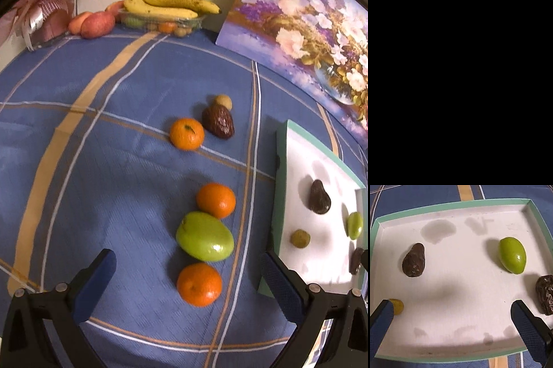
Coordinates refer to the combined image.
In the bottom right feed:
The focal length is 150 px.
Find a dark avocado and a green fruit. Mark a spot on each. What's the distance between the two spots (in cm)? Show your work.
Dark avocado: pixel (413, 260), depth: about 19.5 cm
Green fruit: pixel (512, 254), depth: about 18.2 cm
Offset in the image plane: about 12.8 cm
Depth offset = 19.5 - 18.2 = 1.3 cm
Distance = sqrt(offset in the image plane^2 + depth offset^2) = sqrt(12.8^2 + 1.3^2) = 12.9 cm
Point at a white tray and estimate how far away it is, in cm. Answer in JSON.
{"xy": [452, 340], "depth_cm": 17.3}
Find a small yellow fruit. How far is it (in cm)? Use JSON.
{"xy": [397, 306], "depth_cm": 18.2}
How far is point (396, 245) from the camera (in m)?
0.25
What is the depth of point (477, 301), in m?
0.19
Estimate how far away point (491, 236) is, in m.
0.23
